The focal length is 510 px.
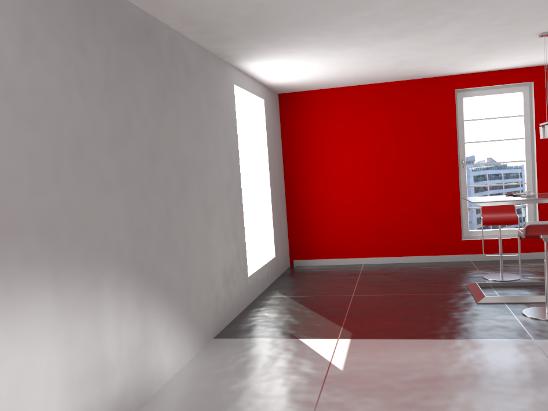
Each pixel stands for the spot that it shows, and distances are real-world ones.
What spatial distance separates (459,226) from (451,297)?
6.97ft

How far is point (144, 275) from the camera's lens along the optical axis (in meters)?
3.39

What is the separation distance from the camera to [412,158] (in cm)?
729

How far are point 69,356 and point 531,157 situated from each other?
21.4 feet

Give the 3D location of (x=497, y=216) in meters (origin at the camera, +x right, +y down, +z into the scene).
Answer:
(2.58, 0.13, 5.92)

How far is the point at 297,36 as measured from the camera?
4538mm

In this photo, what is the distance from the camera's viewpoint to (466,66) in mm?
6553

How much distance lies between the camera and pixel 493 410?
112 inches

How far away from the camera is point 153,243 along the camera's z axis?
3544 mm

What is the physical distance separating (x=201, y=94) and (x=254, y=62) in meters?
1.13

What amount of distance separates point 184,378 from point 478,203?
3.18 meters

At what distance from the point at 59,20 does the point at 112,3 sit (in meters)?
0.60

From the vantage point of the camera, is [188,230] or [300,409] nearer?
[300,409]

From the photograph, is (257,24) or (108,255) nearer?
(108,255)

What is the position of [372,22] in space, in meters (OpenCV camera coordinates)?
(0.81, -1.52, 4.28)

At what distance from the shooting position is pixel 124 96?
3.27 meters

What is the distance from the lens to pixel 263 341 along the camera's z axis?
14.2 ft

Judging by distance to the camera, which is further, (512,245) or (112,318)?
(512,245)

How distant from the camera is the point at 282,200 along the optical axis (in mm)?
7569

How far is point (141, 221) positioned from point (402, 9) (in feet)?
8.30

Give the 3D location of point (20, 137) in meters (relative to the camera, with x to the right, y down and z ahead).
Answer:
(-1.15, -0.31, 2.34)

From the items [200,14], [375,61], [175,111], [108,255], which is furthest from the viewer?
[375,61]

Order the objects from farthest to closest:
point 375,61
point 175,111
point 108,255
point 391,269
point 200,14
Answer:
point 391,269 > point 375,61 > point 175,111 > point 200,14 > point 108,255
